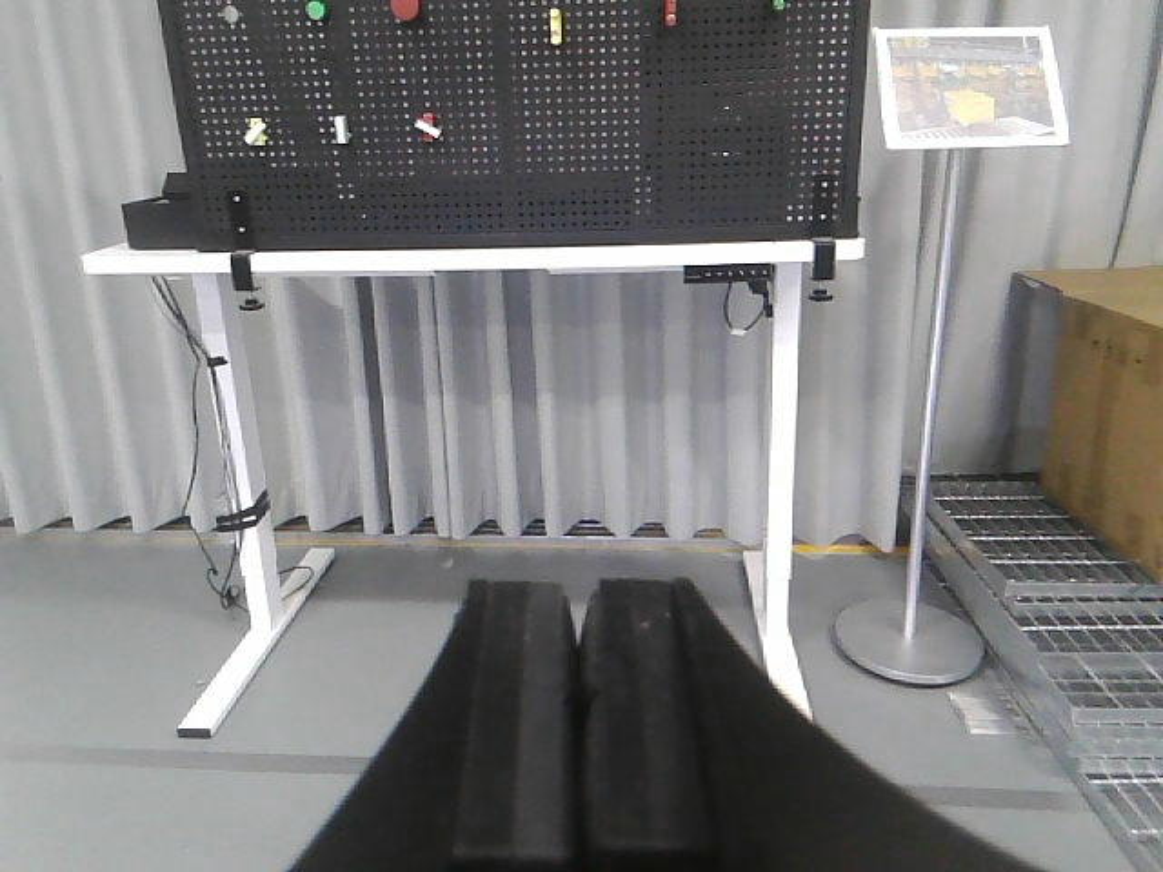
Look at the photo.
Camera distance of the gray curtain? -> around 213.2 cm
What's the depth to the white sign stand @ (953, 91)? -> around 145.2 cm
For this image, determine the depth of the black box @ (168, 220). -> around 140.9 cm
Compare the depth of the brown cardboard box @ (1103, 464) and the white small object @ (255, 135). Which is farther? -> the brown cardboard box
